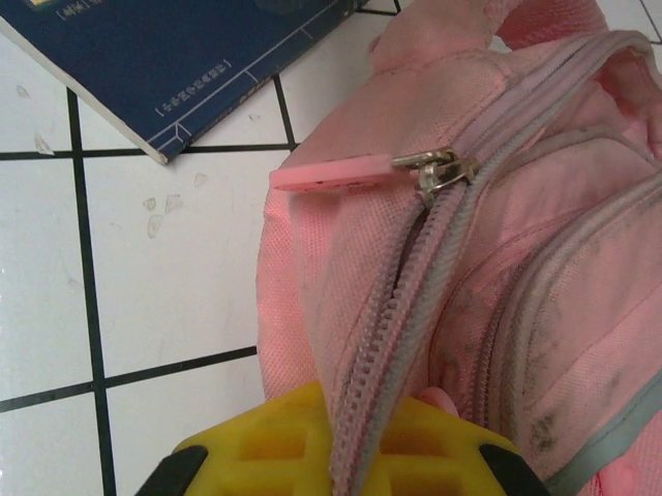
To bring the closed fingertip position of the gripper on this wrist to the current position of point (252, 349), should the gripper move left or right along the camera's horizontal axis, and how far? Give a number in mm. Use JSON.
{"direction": "left", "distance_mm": 36}

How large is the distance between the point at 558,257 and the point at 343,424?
0.08 meters

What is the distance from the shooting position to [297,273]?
0.09 metres

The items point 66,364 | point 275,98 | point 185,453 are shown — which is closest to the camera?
point 185,453

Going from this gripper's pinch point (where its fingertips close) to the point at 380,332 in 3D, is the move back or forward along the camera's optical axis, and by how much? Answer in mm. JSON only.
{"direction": "back", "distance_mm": 30}

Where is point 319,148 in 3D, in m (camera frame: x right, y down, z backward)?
(-0.003, -0.025, -0.099)

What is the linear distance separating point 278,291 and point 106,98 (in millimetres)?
144

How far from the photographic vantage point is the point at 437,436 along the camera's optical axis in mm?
66

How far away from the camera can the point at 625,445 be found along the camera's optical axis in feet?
0.34

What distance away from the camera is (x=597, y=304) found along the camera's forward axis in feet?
0.36

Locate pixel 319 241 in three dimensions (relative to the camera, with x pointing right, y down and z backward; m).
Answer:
(-0.002, -0.002, -0.086)

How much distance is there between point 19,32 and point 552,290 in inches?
9.08

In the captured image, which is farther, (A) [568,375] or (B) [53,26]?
(B) [53,26]

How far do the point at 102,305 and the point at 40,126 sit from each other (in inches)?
3.34

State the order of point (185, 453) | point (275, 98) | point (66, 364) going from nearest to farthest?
1. point (185, 453)
2. point (66, 364)
3. point (275, 98)

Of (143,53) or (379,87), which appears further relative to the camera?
(143,53)

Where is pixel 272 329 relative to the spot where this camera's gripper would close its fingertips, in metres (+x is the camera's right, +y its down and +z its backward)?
(-0.016, -0.016, -0.006)

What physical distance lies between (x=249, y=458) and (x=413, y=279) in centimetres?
3.9

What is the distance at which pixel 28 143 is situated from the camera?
0.17 meters

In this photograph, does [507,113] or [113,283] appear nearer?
[507,113]

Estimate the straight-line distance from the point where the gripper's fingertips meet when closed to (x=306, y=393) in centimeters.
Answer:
1.4

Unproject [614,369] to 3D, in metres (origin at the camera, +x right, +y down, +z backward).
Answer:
(0.075, 0.031, -0.107)

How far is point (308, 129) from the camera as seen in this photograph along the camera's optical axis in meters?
0.22

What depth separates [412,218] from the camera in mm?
72

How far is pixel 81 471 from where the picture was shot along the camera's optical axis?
145 millimetres

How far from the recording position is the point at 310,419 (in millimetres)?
72

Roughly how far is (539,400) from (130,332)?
0.481 ft
